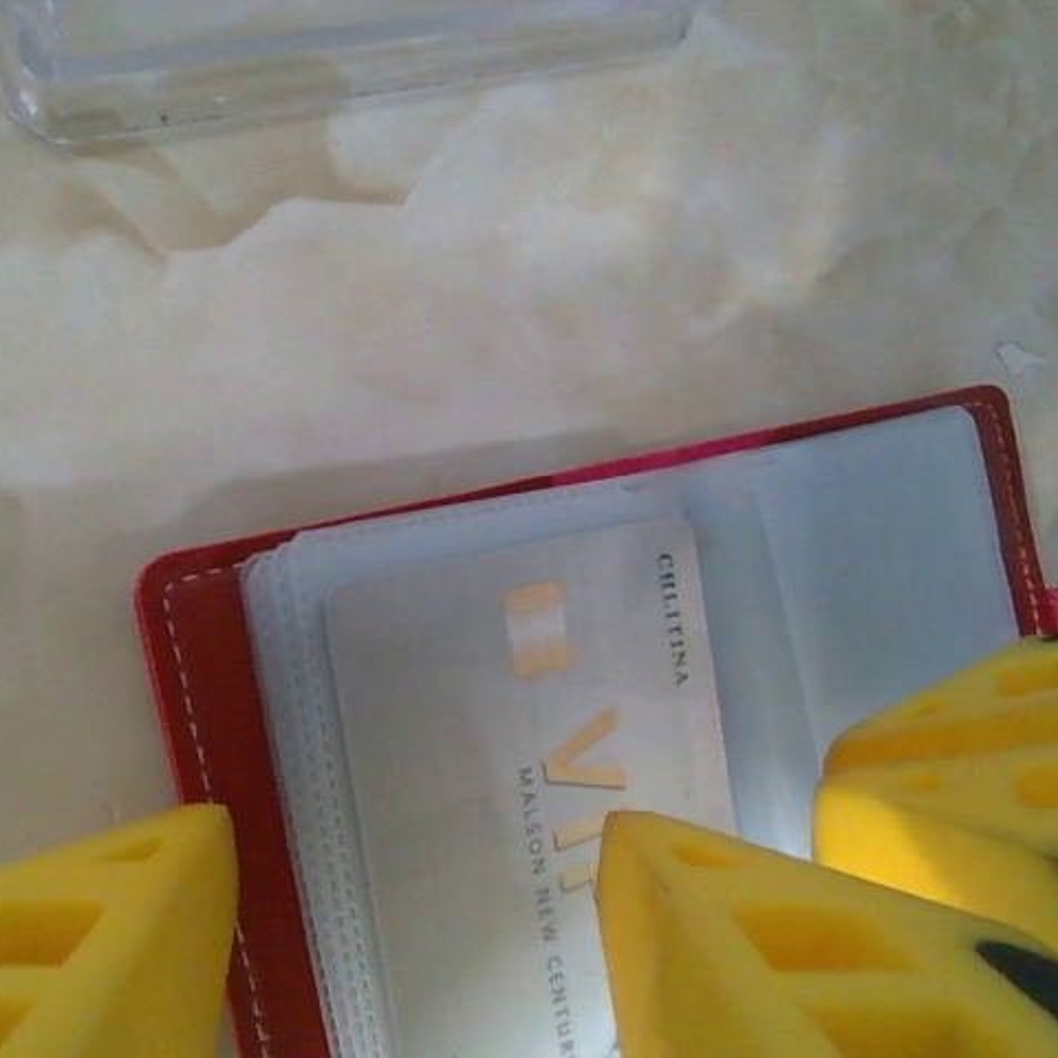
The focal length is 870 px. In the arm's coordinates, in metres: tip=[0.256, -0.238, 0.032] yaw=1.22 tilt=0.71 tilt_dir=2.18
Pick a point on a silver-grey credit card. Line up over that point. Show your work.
Silver-grey credit card: at (492, 728)
Spot straight below the gripper: (388, 837)
Error right in the picture ≈ 0.012 m
Error up in the picture ≈ 0.013 m
Picture right, in the arm's axes = (cos(yaw), sin(yaw)) = (cos(1.22), sin(1.22)) = (0.344, 0.939)
Picture up, in the arm's axes = (-sin(yaw), cos(yaw)) = (-0.939, 0.344)
Move = error right × picture right + error up × picture up = 0.012 × (0.344, 0.939) + 0.013 × (-0.939, 0.344) = (-0.008, 0.016) m
Goal = tip + move = (0.256, -0.238) + (-0.008, 0.016) = (0.248, -0.222) m
Distance to move = √((-0.008)² + 0.016²) = 0.018 m
Lined up before the move (within 0.02 m)? 0.018 < 0.02, so yes
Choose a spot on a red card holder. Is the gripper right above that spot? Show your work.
Red card holder: at (190, 706)
Spot straight below the gripper: (388, 837)
Error right in the picture ≈ -0.022 m
Error up in the picture ≈ 0.016 m
Picture right, in the arm's axes = (cos(yaw), sin(yaw)) = (cos(1.22), sin(1.22)) = (0.344, 0.939)
Picture up, in the arm's axes = (-sin(yaw), cos(yaw)) = (-0.939, 0.344)
Move = error right × picture right + error up × picture up = -0.022 × (0.344, 0.939) + 0.016 × (-0.939, 0.344) = (-0.023, -0.015) m
Goal = tip + move = (0.256, -0.238) + (-0.023, -0.015) = (0.233, -0.253) m
Distance to move = √((-0.023)² + (-0.015)²) = 0.027 m
Lined up (within 0.02 m)? 0.027 ≥ 0.02, so no
